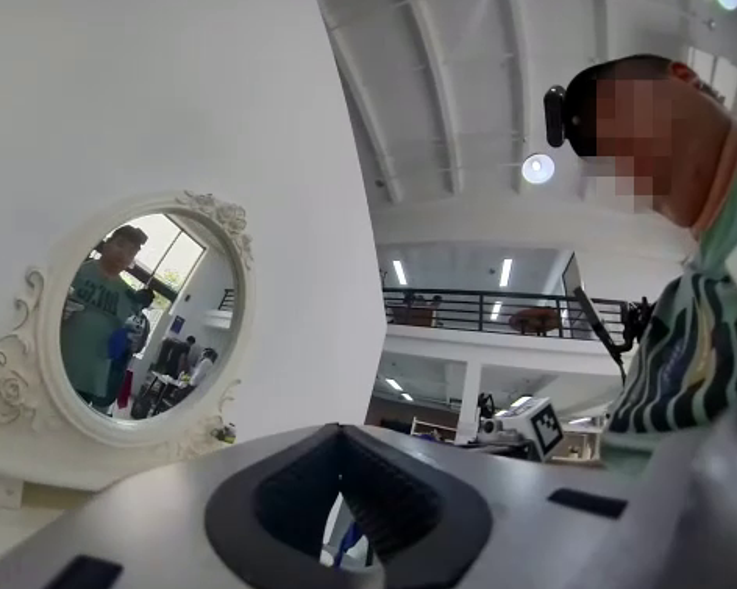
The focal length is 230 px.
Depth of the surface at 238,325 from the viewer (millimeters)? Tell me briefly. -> The depth of the surface at 238,325 is 676 millimeters.
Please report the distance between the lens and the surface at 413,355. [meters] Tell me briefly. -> Looking through the camera, the surface at 413,355 is about 4.284 meters away.
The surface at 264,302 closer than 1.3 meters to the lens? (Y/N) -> Y.
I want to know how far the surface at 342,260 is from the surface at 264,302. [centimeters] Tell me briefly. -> As the crow flies, the surface at 342,260 to the surface at 264,302 is 68.0 centimeters.
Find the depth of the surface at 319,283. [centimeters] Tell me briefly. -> The surface at 319,283 appears at a camera distance of 115.8 centimeters.
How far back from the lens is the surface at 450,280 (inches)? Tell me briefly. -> From where the picture was taken, the surface at 450,280 is about 258.5 inches away.
